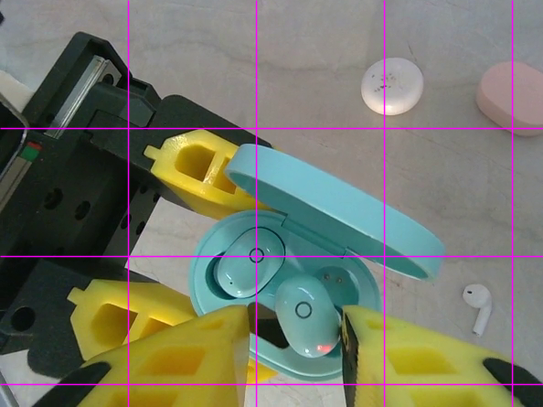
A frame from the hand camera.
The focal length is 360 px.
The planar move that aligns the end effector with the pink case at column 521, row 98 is 164 millimeters right and 18 millimeters up.
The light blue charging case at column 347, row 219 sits 35 millimeters from the gripper's fingertips.
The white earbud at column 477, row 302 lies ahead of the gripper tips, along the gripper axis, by 111 millimeters.
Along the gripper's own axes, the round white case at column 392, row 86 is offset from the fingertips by 80 millimeters right, 20 millimeters up and 224 millimeters forward.
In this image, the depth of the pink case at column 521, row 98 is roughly 253 millimeters.
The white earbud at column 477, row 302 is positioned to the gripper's right.
